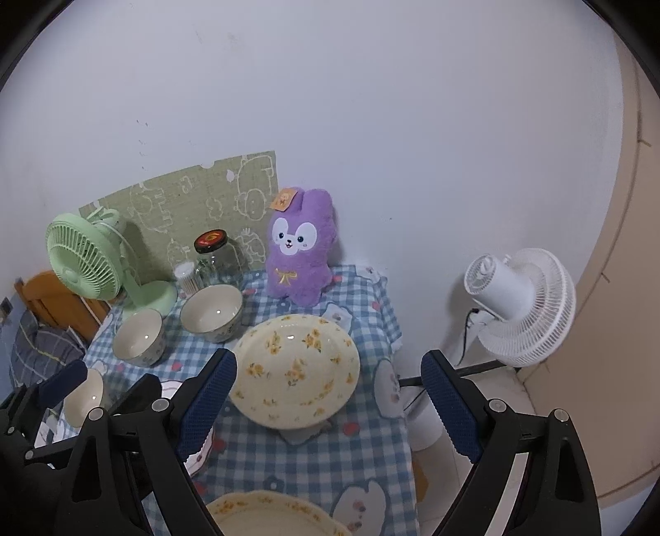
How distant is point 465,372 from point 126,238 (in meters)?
1.419

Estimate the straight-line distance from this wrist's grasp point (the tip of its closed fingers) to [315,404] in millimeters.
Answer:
229

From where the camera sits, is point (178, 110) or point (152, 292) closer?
point (178, 110)

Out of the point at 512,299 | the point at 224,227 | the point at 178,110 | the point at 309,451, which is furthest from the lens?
the point at 224,227

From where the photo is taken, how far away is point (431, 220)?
0.533m

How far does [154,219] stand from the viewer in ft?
1.598

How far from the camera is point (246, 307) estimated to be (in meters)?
0.509

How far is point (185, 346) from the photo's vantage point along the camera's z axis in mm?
434

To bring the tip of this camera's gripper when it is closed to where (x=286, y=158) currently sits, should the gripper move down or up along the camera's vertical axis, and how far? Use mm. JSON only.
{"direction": "up", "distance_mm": 273}

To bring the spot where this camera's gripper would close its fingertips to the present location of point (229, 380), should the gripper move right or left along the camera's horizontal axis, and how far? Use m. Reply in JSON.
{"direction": "left", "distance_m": 0.045}

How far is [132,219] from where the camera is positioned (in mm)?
477

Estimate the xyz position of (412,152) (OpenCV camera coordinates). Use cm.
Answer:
(16.6, -25.8, 43.4)

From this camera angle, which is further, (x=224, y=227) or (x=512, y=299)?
(x=224, y=227)

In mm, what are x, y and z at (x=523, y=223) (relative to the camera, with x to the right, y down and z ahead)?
(535, -164, 532)

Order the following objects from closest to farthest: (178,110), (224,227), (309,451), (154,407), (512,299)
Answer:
1. (154,407)
2. (309,451)
3. (178,110)
4. (512,299)
5. (224,227)

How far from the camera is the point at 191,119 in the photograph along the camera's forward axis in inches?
14.17

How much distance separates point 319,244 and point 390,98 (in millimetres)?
310

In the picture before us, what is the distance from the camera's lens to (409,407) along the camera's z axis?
98.6 centimetres

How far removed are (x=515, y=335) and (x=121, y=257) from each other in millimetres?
890

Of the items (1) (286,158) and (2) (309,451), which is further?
(1) (286,158)

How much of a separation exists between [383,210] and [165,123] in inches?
19.62

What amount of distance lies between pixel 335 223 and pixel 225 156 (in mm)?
271

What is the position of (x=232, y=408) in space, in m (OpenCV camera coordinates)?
(-0.149, 0.194, 0.339)

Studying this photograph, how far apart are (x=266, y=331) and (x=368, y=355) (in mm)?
176

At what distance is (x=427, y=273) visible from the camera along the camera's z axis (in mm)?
630

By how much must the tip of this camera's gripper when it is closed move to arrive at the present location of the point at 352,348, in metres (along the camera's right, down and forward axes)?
(0.036, 0.064, 0.251)

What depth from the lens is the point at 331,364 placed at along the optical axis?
0.380 m
